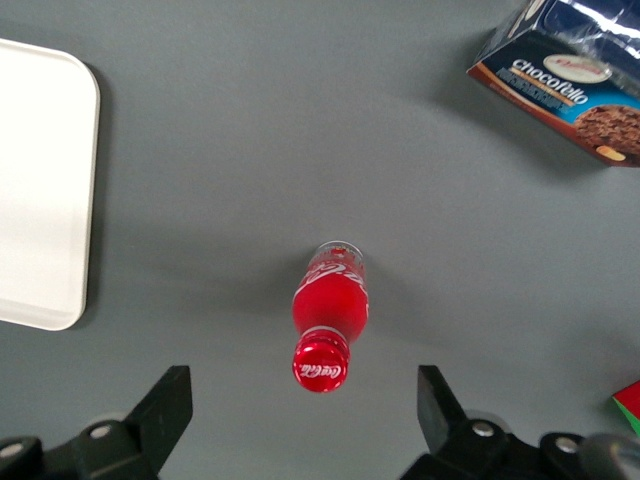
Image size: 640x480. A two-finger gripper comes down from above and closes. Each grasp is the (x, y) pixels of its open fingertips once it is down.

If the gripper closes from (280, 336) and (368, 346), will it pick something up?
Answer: Yes

